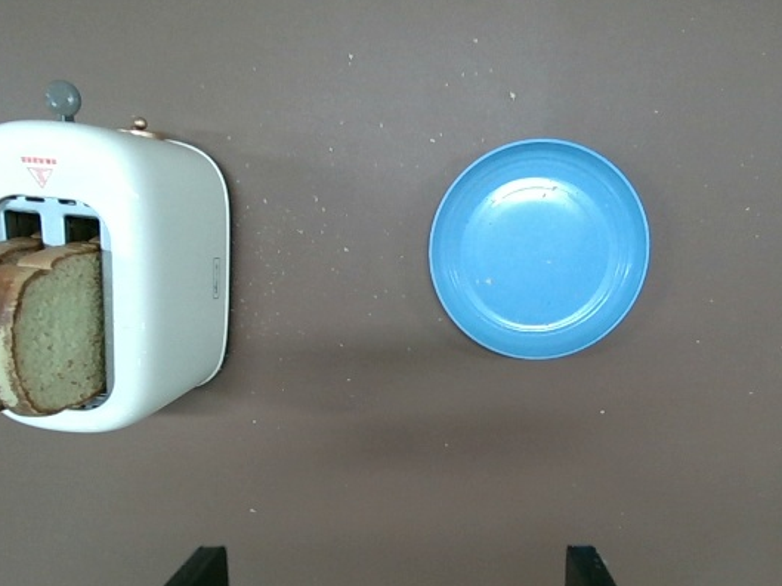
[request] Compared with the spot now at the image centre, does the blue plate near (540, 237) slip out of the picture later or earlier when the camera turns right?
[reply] later
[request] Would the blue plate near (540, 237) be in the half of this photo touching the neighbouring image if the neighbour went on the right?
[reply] yes
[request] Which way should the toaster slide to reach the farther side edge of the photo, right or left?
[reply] right
